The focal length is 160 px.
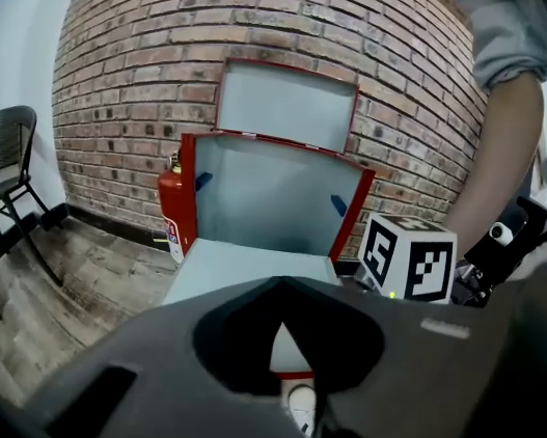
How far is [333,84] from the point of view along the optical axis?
31.5 centimetres

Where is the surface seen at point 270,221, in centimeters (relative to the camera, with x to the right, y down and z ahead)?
(-1.0, 0.9, 50.4)

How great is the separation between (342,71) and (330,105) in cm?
10.8

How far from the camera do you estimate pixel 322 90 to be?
1.066 ft

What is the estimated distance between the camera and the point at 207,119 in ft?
1.213

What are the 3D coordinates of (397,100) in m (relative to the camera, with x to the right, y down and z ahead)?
(0.379, -0.352, 0.318)

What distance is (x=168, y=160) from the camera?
1.413 feet

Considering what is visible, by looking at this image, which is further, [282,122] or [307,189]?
[307,189]

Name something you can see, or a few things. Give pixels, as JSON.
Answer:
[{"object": "brick wall", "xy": [149, 64]}]

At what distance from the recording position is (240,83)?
31.8 centimetres

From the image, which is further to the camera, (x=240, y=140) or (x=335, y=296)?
(x=240, y=140)

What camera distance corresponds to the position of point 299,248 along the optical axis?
0.566m

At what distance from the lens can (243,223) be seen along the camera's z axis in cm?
51.1

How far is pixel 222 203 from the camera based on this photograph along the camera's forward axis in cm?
47.2

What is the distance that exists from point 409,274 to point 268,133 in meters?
0.400

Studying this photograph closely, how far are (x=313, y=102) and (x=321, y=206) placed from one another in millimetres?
300

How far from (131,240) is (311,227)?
805 mm
